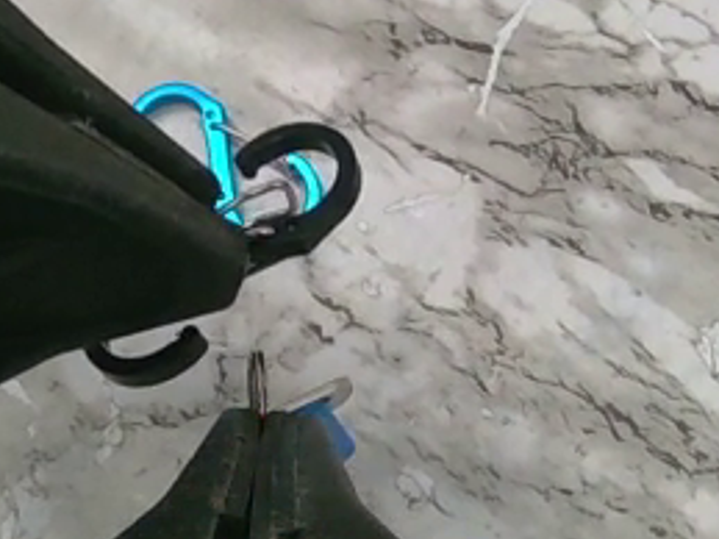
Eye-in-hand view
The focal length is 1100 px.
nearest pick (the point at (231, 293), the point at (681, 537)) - The point at (231, 293)
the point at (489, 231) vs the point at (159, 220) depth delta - 10cm
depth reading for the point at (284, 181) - 25cm
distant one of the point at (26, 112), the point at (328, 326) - The point at (328, 326)
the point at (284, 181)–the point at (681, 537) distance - 11cm
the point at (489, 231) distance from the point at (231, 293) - 9cm
